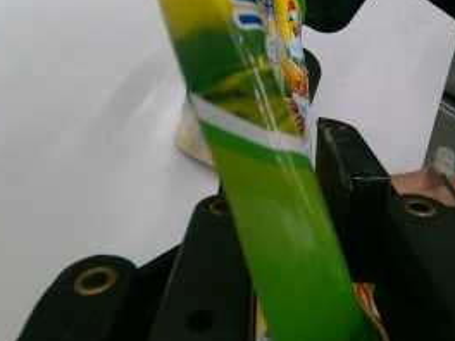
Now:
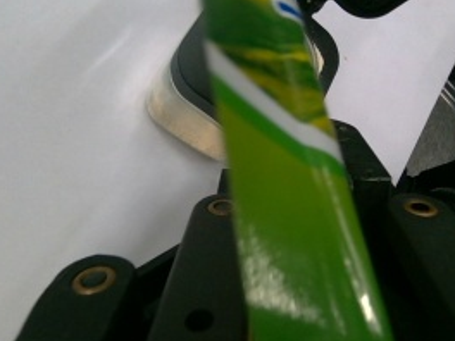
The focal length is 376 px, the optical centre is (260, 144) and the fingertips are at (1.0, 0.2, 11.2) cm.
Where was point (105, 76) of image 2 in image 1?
[142, 124]
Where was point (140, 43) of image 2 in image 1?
[165, 97]
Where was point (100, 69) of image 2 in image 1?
[138, 118]
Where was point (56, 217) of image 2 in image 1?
[110, 240]
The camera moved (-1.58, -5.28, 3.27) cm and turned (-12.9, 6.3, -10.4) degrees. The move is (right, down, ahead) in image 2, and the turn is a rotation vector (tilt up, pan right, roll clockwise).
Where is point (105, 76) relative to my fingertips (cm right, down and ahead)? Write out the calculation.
Same point in image 1: (142, 124)
Lens distortion: small
With the camera's turn undone = (142, 124) rotated by (12.9, -6.3, 10.4) degrees = (102, 7)
Shift in y = 7 - 76 = -69 px
Pixels from centre = 7 - 144 = -137 px
Depth = (focal length * move down - pixels from centre * move ahead) / shift = (376 * (-5.28) - (-137) * 3.27) / (-69) = (-1985.28 - (-447.99)) / (-69) = -1537.29 / (-69) = 22.3 cm
Right of the camera = (x - centre x) * depth / focal length = (105 - 260) * 22.3 / 376 = -9.2 cm
Down from the camera = (y - centre y) * depth / focal length = (76 - 144) * 22.3 / 376 = -4.0 cm
From the fingertips = (right, down, depth) - fingertips = (-9.2, -4.0, 22.3) - (1.0, 0.2, 11.2) = (-10.2, -4.2, 11.1) cm
Would the fingertips close on that exact spot? no
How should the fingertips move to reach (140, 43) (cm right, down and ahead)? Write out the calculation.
Same point in image 1: (165, 97)
Lens distortion: small
With the camera's turn undone = (165, 97) rotated by (12.9, -6.3, 10.4) degrees = (131, -19)
Shift in y = -19 - 43 = -62 px
Pixels from centre = -19 - 144 = -163 px
Depth = (focal length * move down - pixels from centre * move ahead) / shift = (376 * (-5.28) - (-163) * 3.27) / (-62) = (-1985.28 - (-533.01)) / (-62) = -1452.27 / (-62) = 23.4 cm
Right of the camera = (x - centre x) * depth / focal length = (140 - 260) * 23.4 / 376 = -7.5 cm
Down from the camera = (y - centre y) * depth / focal length = (43 - 144) * 23.4 / 376 = -6.3 cm
From the fingertips = (right, down, depth) - fingertips = (-7.5, -6.3, 23.4) - (1.0, 0.2, 11.2) = (-8.5, -6.5, 12.2) cm
Would the fingertips close on that exact spot? no
